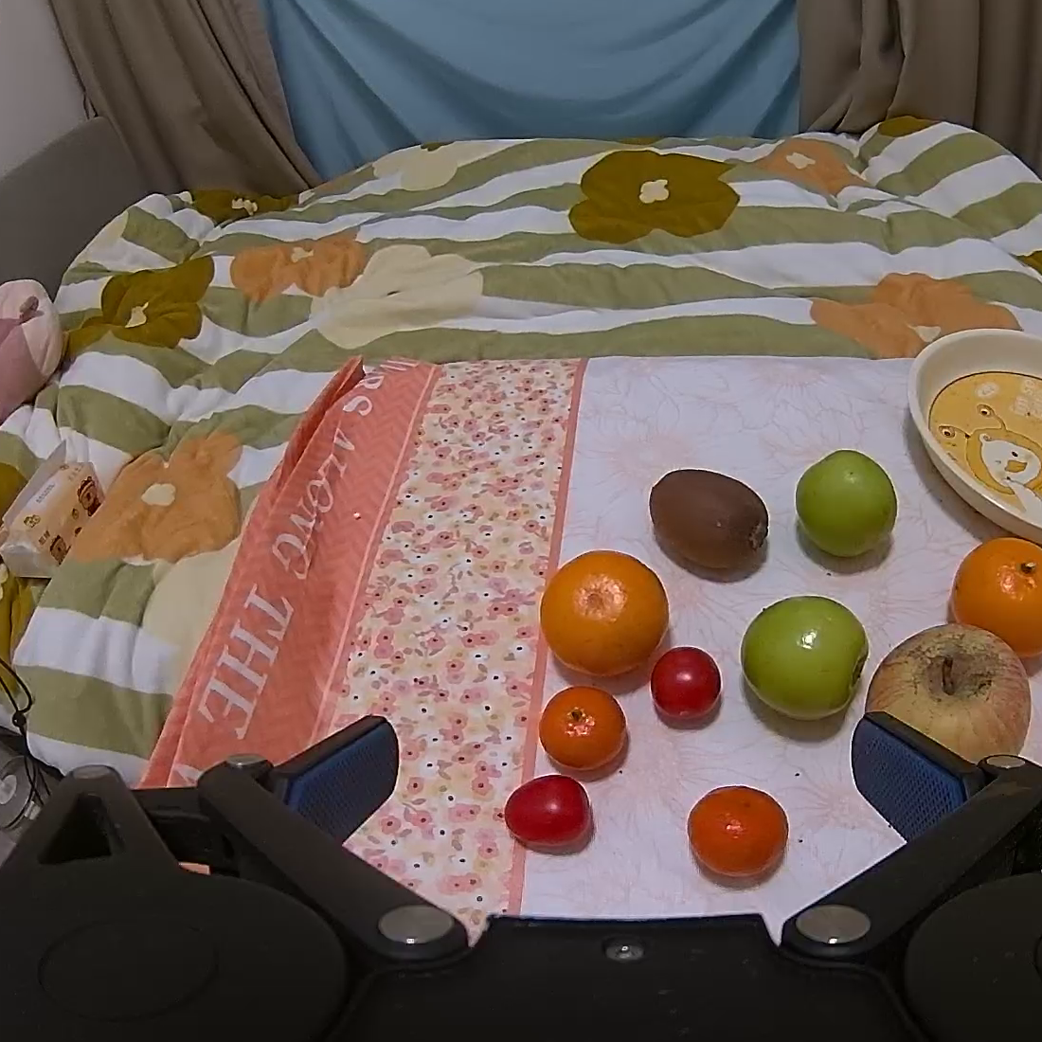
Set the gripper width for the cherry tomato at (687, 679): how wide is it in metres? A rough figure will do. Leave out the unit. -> 0.03
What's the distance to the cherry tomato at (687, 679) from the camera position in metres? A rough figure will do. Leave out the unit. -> 0.30
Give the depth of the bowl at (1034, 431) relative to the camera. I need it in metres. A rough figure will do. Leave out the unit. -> 0.41
